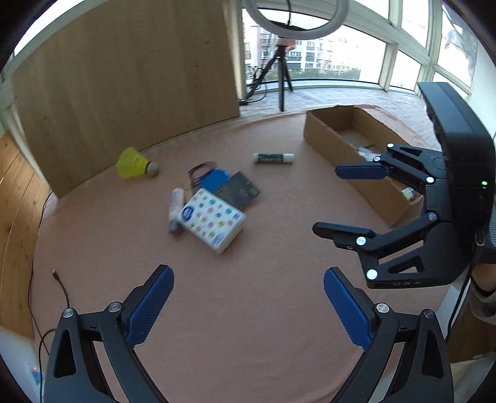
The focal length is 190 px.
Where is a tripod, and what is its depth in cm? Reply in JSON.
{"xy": [283, 73], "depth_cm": 41.1}
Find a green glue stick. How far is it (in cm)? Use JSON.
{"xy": [272, 158], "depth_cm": 31.8}
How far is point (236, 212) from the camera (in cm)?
23.2
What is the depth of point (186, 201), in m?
0.273
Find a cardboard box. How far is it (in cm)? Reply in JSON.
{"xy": [343, 125], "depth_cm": 38.5}
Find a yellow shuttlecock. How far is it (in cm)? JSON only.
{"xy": [131, 164], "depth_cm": 29.6}
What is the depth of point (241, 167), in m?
0.322
